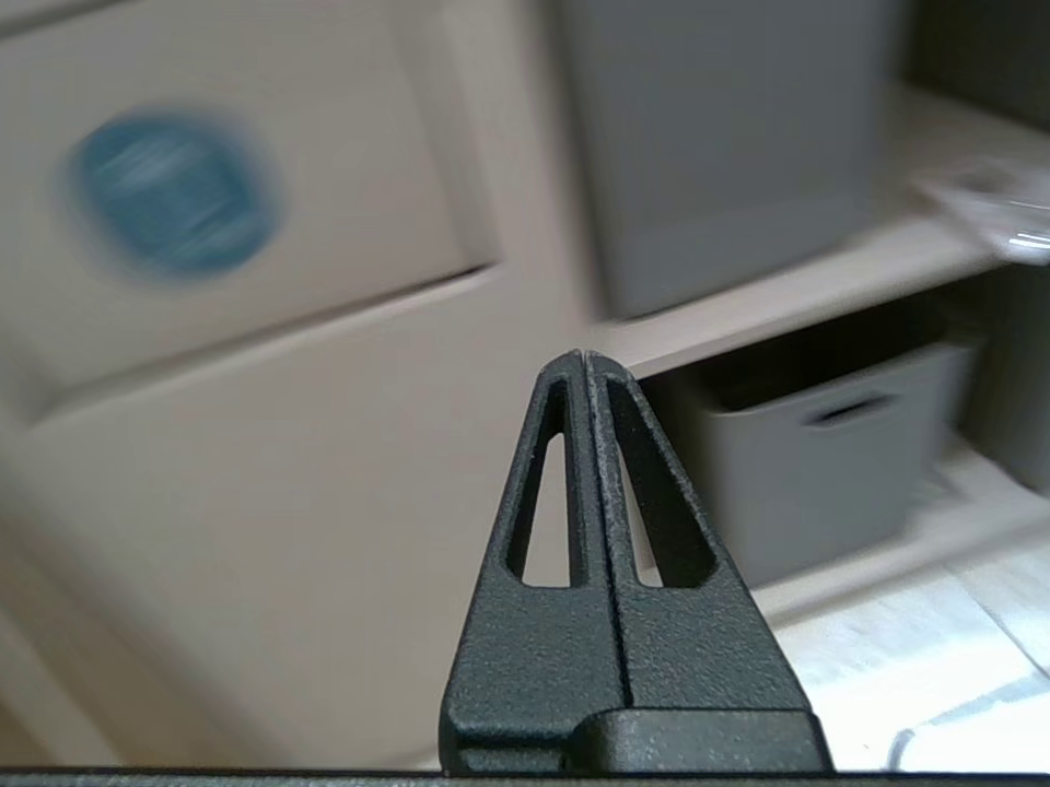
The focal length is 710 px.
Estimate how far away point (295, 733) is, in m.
0.707
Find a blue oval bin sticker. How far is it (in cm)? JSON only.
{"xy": [173, 195], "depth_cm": 38.1}
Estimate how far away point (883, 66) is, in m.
0.478
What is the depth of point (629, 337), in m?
0.563
